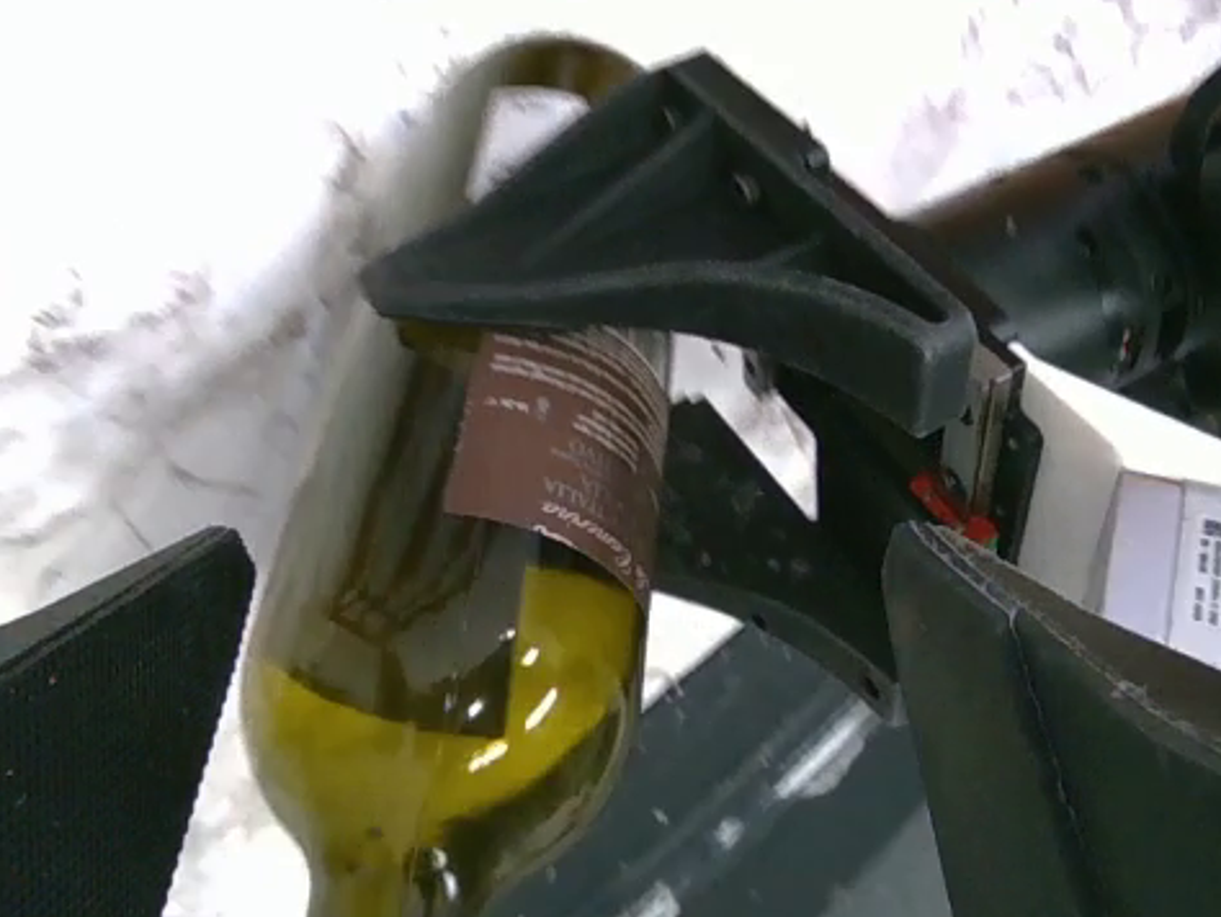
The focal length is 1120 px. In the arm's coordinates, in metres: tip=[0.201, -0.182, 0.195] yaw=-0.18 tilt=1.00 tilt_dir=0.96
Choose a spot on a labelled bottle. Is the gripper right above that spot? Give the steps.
Labelled bottle: pixel (444, 652)
Where the gripper would land: (221, 475)
Offset right in the image ≈ 0.000 m
Offset up in the image ≈ -0.021 m
Image right, in the arm's axes = (cos(yaw), sin(yaw)) = (cos(-0.18), sin(-0.18)) = (0.984, -0.179)
Image up, in the arm's axes = (-sin(yaw), cos(yaw)) = (0.179, 0.984)
Move = offset right · image right + offset up · image up = 0.000 · (0.984, -0.179) + (-0.021) · (0.179, 0.984) = (-0.004, -0.021) m
New position = tip + move = (0.201, -0.182) + (-0.004, -0.021) = (0.197, -0.203) m
Length of the move = √((-0.004)² + (-0.021)²) = 0.021 m
Lined up (within 0.02 m)? 0.021 ≥ 0.02, so no
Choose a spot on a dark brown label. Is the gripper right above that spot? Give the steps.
Dark brown label: pixel (565, 395)
Where the gripper would land: (221, 475)
Offset right in the image ≈ 0.032 m
Offset up in the image ≈ 0.021 m
Image right, in the arm's axes = (cos(yaw), sin(yaw)) = (cos(-0.18), sin(-0.18)) = (0.984, -0.179)
Image up, in the arm's axes = (-sin(yaw), cos(yaw)) = (0.179, 0.984)
Move = offset right · image right + offset up · image up = 0.032 · (0.984, -0.179) + 0.021 · (0.179, 0.984) = (0.035, 0.015) m
New position = tip + move = (0.201, -0.182) + (0.035, 0.015) = (0.236, -0.167) m
Length of the move = √(0.035² + 0.015²) = 0.038 m
Lined up (within 0.02 m)? 0.038 ≥ 0.02, so no
